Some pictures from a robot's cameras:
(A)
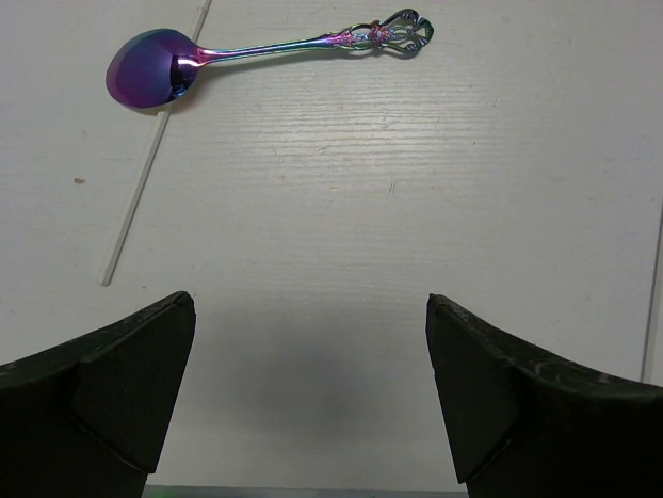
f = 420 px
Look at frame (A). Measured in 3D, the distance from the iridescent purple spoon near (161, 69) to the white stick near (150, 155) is 5.1 centimetres.
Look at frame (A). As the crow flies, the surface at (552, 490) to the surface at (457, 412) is 4.3 centimetres.
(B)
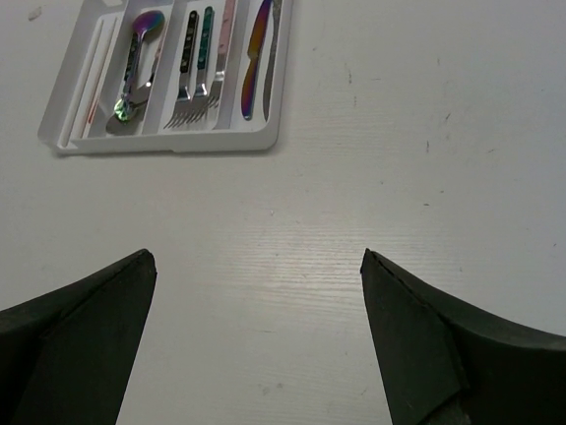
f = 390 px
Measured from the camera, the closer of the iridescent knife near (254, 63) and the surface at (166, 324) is the surface at (166, 324).
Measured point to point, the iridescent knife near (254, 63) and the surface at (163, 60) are 12.9 centimetres apart.
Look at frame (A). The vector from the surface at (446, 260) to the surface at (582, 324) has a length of 9.9 centimetres.
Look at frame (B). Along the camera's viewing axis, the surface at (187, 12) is 57.5 centimetres out.
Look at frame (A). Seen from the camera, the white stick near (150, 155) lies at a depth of 26.1 centimetres.
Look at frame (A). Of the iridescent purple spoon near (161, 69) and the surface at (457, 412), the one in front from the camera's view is the surface at (457, 412).
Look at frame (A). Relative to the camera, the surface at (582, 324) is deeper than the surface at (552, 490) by 20.0 centimetres.
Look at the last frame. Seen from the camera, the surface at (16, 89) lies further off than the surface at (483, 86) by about 16.5 centimetres.
